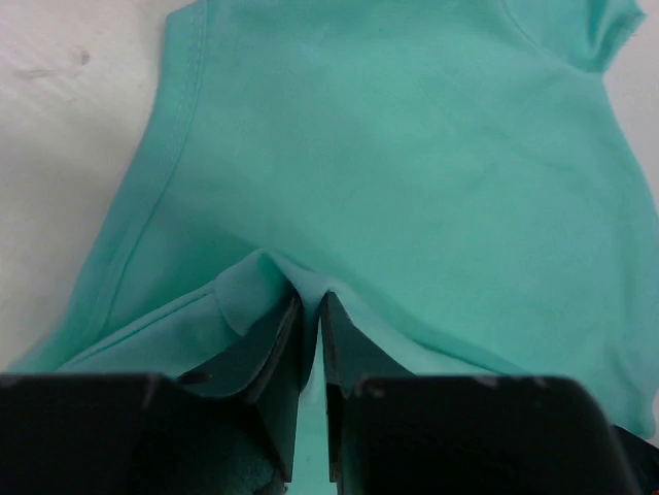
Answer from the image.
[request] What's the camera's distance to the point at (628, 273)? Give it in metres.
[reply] 0.338 m.
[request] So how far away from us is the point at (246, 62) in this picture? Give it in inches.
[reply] 6.4 in.
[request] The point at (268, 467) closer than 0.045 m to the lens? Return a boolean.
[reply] False
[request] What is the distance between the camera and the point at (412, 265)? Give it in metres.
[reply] 0.225 m.
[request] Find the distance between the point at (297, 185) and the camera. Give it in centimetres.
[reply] 18.3 cm.
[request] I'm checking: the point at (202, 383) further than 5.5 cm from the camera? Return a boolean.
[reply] True
